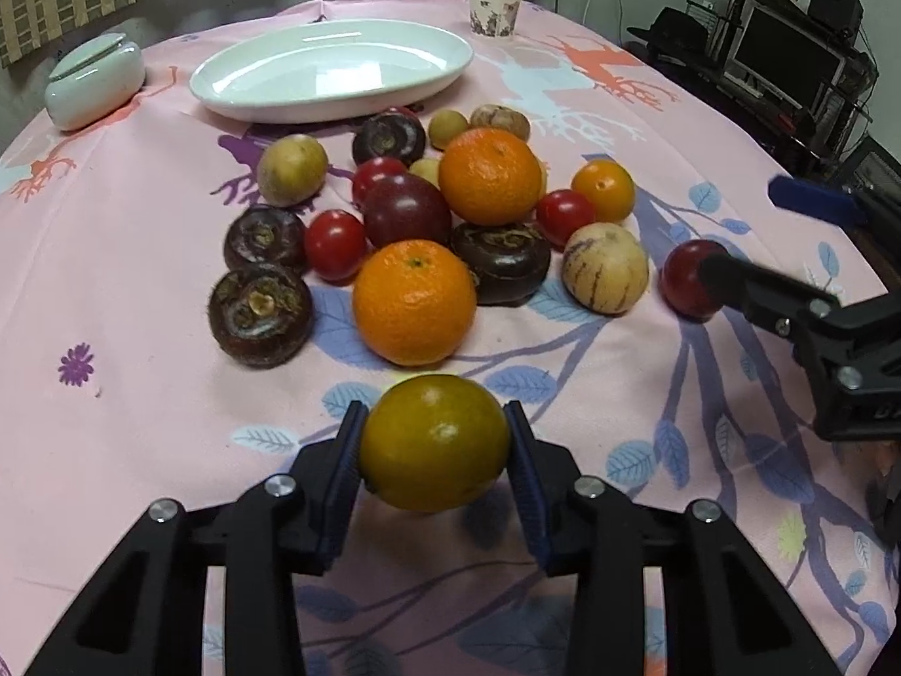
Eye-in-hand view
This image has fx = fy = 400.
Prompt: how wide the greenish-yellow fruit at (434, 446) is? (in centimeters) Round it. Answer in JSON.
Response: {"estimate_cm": 4}

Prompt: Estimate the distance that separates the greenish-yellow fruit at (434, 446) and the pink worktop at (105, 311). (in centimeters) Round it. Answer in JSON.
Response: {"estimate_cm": 19}

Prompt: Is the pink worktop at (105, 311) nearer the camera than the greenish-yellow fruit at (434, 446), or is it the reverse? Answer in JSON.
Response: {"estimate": "greenish-yellow fruit"}

